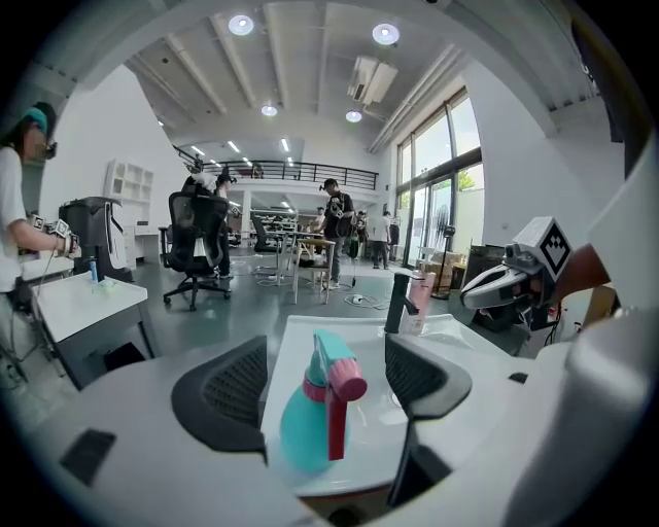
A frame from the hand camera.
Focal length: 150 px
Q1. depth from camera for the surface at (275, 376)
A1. 25.0 cm.

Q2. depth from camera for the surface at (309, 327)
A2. 43.0 cm.

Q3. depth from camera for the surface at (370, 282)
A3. 278.7 cm.

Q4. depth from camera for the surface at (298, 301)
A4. 172.6 cm.

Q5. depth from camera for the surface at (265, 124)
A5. 507.1 cm.

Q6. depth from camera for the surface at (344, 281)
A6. 269.4 cm.

